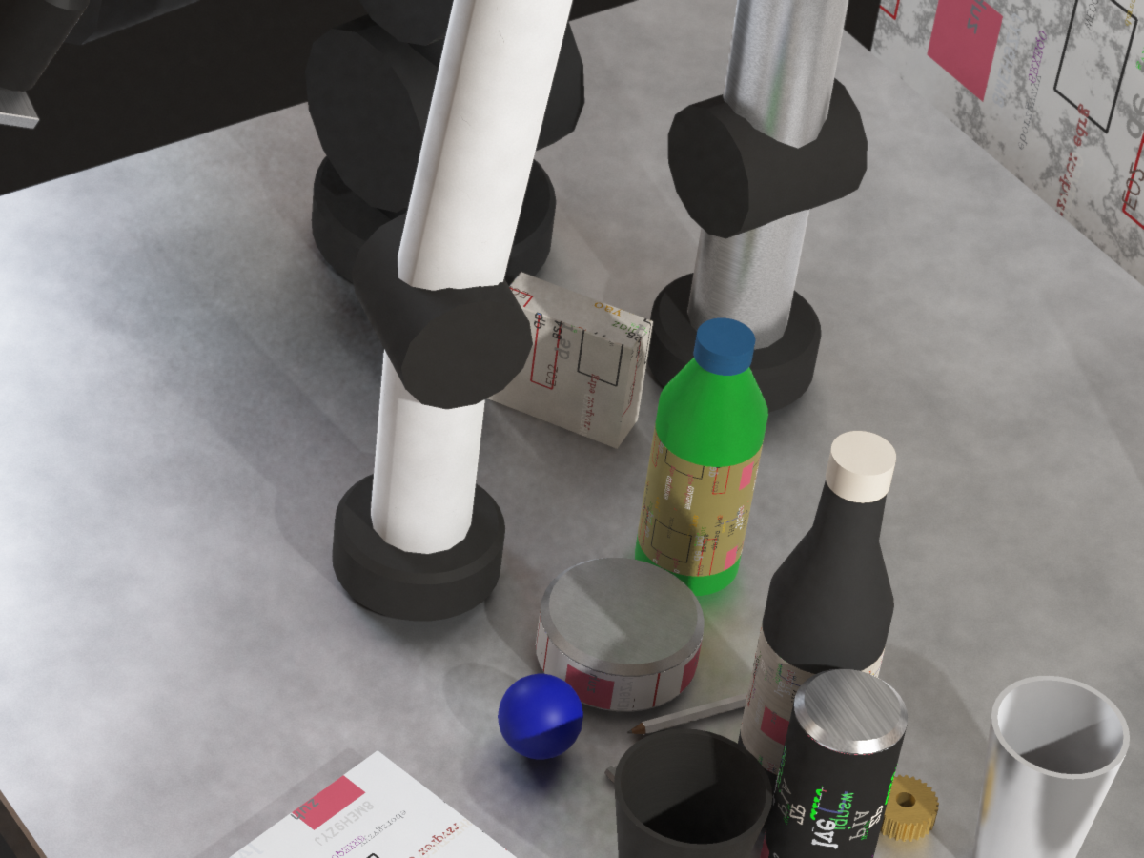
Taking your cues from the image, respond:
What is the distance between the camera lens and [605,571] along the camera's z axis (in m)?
1.651

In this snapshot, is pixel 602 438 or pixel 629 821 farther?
pixel 602 438

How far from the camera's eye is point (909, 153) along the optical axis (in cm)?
201.0

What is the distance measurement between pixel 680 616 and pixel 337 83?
0.389 metres

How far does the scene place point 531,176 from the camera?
1.895m

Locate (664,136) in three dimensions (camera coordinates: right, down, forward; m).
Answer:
(0.059, -0.184, 1.997)

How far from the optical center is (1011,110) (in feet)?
7.198

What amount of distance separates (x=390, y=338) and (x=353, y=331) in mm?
286

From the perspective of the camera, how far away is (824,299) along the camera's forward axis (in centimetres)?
189.2

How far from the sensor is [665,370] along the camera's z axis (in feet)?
5.920

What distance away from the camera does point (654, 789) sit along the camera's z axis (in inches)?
60.26

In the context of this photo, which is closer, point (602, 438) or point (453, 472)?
point (453, 472)

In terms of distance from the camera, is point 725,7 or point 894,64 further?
point 894,64

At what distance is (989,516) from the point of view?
1765mm

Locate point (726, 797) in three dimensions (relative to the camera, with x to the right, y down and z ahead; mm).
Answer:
(75, 178, 1528)

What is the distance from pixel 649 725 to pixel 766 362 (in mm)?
268

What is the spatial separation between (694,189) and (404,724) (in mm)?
345
